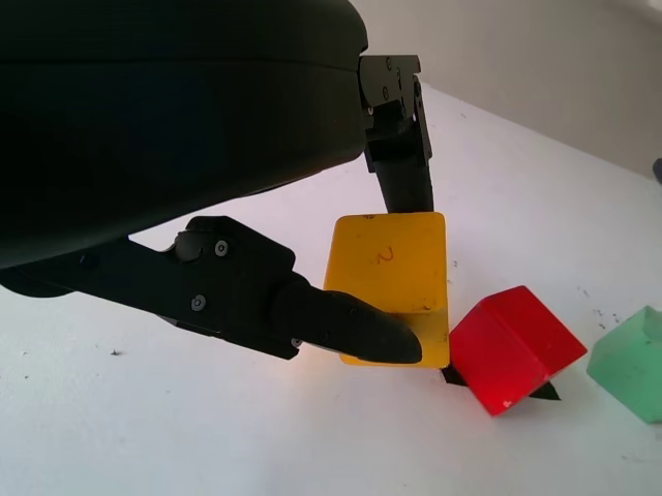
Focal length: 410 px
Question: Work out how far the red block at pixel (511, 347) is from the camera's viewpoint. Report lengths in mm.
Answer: I'd estimate 208 mm.

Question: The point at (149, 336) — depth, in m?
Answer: About 0.192 m.

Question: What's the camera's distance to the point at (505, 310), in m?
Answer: Looks like 0.216 m.

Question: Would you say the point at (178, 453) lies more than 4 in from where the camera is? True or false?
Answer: True.

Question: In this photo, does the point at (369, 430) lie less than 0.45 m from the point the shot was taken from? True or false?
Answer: True.

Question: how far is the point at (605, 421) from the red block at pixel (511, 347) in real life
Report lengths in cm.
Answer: They're about 11.2 cm apart.

